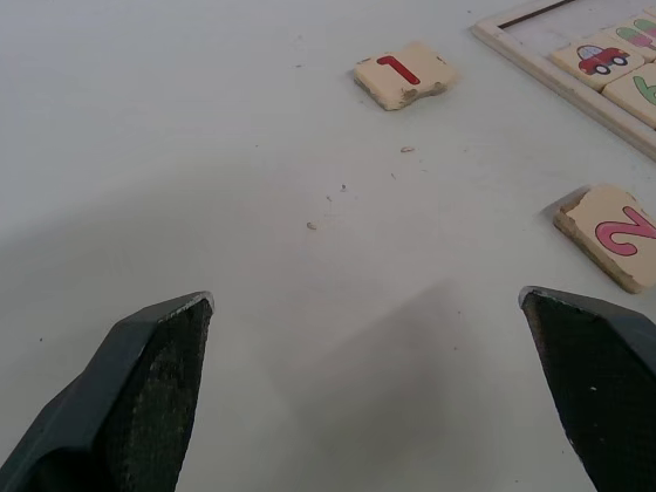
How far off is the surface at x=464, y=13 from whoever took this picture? About 21.9 cm from the camera.
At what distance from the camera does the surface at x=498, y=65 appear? I'd say 19.7 cm.
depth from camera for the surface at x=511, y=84 Roughly 19.0 cm from the viewpoint.
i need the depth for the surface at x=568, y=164 Its depth is about 16.6 cm.
